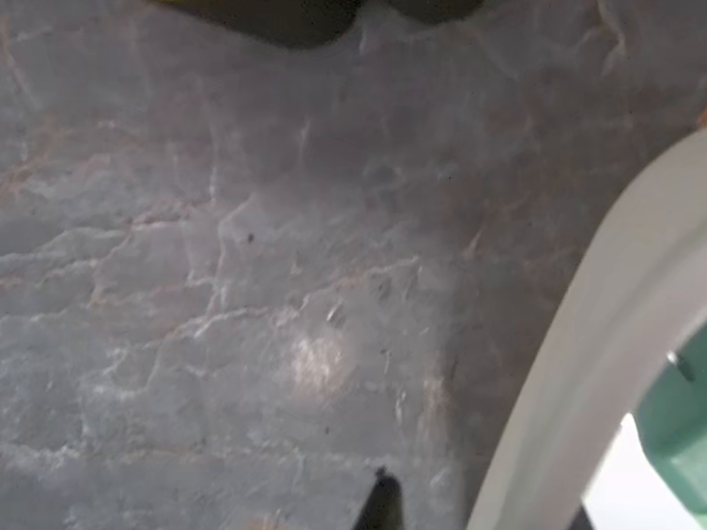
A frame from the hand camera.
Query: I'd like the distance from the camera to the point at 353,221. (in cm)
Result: Roughly 13.3 cm.
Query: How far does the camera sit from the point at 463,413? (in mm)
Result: Approximately 142 mm.
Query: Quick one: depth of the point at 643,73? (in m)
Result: I'd say 0.109 m.
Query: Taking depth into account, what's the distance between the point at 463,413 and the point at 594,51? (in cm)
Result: approx 7.7 cm
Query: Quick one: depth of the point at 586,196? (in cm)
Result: It's roughly 12.0 cm from the lens.
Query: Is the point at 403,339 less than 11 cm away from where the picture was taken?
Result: No
